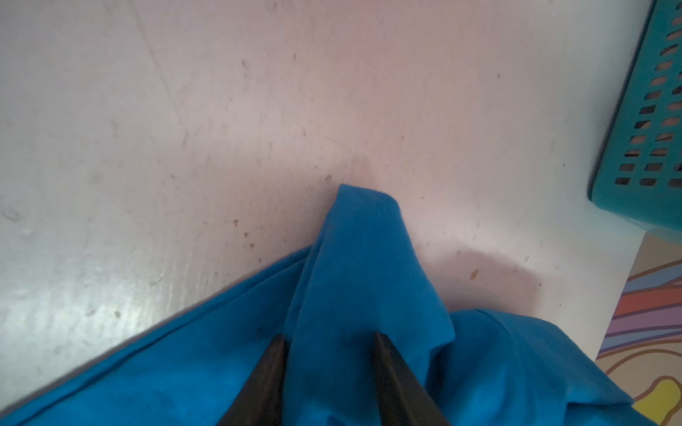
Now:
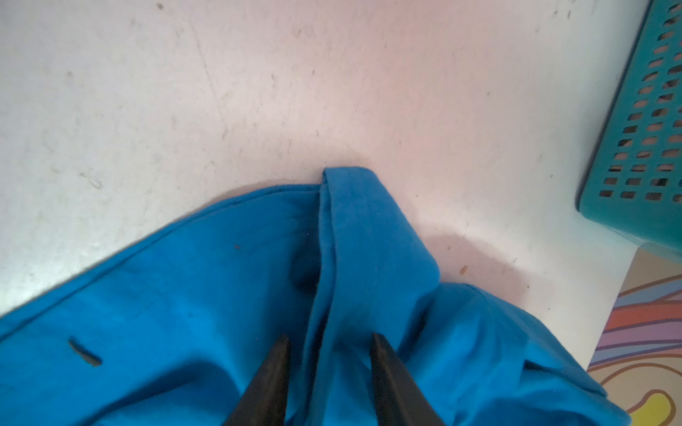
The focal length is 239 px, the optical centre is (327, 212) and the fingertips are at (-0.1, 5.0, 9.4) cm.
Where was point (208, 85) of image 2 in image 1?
[158, 78]
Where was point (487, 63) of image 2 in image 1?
[497, 39]
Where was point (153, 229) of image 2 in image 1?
[100, 266]
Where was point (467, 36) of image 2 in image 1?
[475, 7]
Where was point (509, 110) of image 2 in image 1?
[521, 94]
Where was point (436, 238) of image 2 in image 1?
[445, 243]
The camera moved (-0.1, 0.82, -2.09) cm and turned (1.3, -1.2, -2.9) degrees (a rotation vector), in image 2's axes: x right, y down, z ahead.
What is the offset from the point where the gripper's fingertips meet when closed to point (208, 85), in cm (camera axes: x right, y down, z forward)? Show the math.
Same point in image 1: (158, 78)
Lens distortion: small
Without the rotation = (158, 78) rotated by (-1.3, 1.2, 2.9) degrees = (174, 79)
Parallax in x = 174 - 208 = -34 px
Pixels from centre = 174 - 327 = -153 px
Depth = (focal length * move right - pixels from centre * move ahead) / parallax = (239 * (-0.1) - (-153) * (-2.09)) / (-34) = (-23.9 - 319.77) / (-34) = -343.67 / (-34) = 10.1 cm
Right of the camera ~ -5.0 cm
Down from the camera ~ -5.0 cm
Offset = (right, down, depth) - fingertips = (-5.0, -5.0, 10.1) - (-0.1, 5.0, 9.4) = (-4.9, -10.0, 0.7) cm
Between the fingers? no
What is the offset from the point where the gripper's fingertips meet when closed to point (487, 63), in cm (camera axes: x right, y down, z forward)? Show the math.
Same point in image 1: (497, 39)
Lens distortion: small
Without the rotation = (497, 39) rotated by (-1.3, 1.2, 2.9) degrees = (510, 53)
Parallax in x = 510 - 487 = 23 px
Pixels from centre = 510 - 327 = 183 px
Depth = (focal length * move right - pixels from centre * move ahead) / parallax = (239 * (-0.1) - 183 * (-2.09)) / 23 = (-23.9 - (-382.47)) / 23 = 358.57 / 23 = 15.6 cm
Right of the camera ~ 10.5 cm
Down from the camera ~ -9.2 cm
Offset = (right, down, depth) - fingertips = (10.5, -9.2, 15.6) - (-0.1, 5.0, 9.4) = (10.6, -14.2, 6.2) cm
Between the fingers? no
